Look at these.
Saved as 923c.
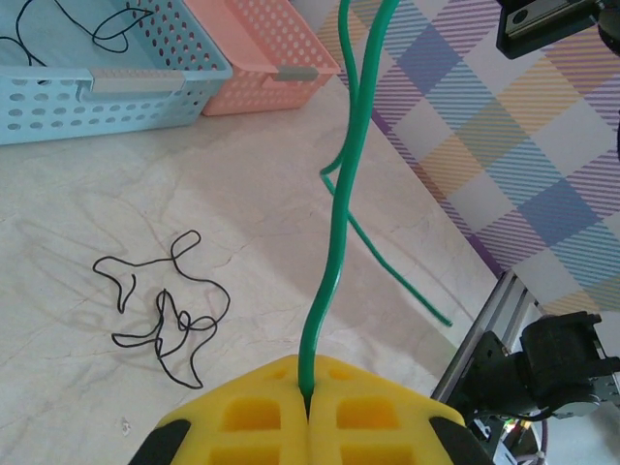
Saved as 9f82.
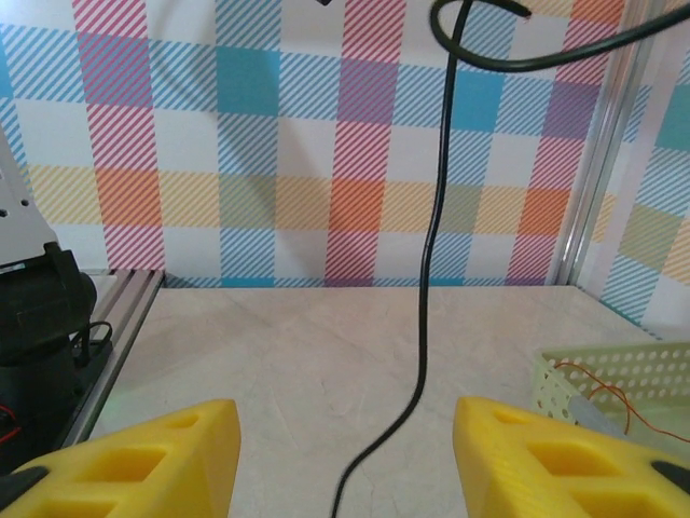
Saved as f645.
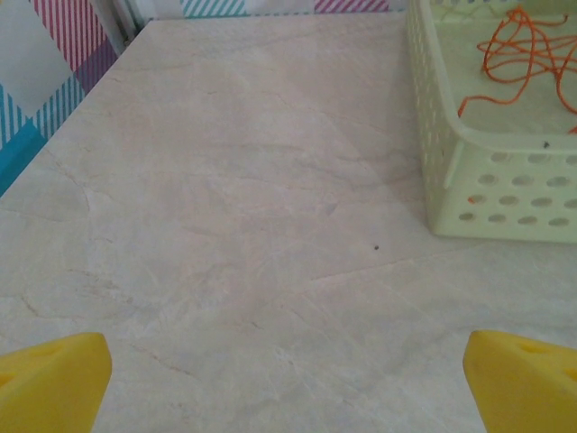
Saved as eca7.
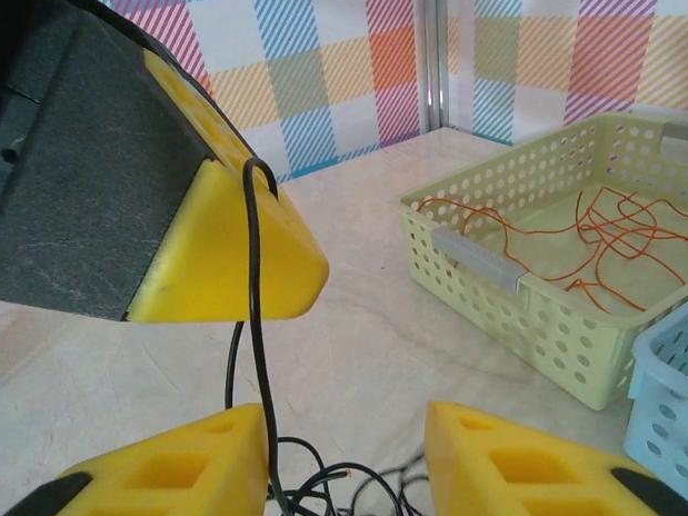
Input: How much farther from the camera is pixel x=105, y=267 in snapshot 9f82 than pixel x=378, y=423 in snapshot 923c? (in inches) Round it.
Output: 23 inches.
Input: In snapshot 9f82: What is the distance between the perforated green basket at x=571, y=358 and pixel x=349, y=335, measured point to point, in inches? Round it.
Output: 10 inches.
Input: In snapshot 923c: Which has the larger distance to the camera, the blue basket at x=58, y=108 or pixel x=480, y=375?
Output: Pixel x=480, y=375.
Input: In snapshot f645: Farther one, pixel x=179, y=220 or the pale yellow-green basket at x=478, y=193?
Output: Pixel x=179, y=220.
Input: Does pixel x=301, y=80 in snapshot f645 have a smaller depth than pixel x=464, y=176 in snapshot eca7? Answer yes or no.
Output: Yes.
